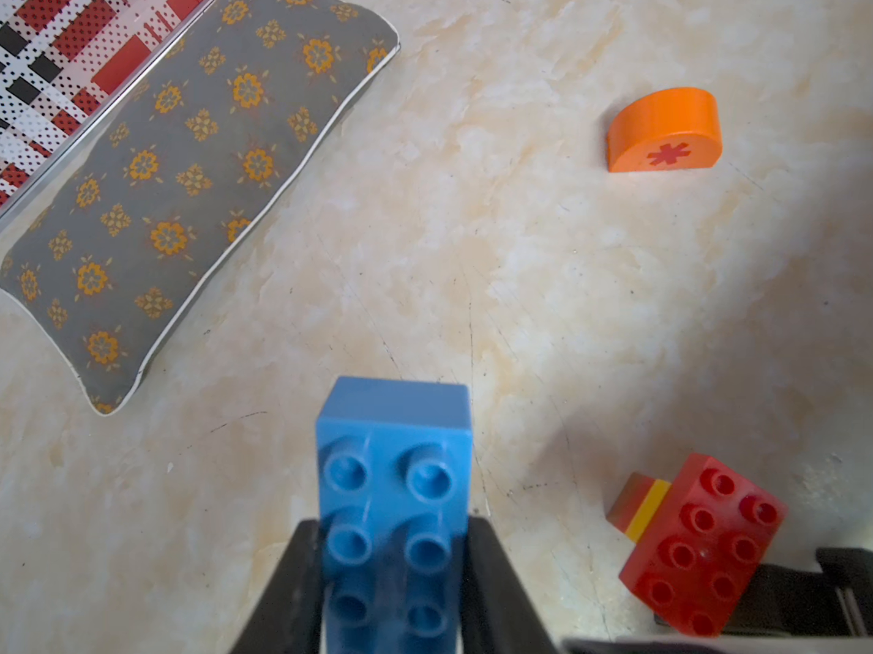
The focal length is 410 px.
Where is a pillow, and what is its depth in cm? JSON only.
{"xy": [214, 133], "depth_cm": 31.6}
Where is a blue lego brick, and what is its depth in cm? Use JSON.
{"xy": [393, 433], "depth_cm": 7.9}
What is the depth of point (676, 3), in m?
0.314
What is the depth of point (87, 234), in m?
0.310
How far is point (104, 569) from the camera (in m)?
0.307
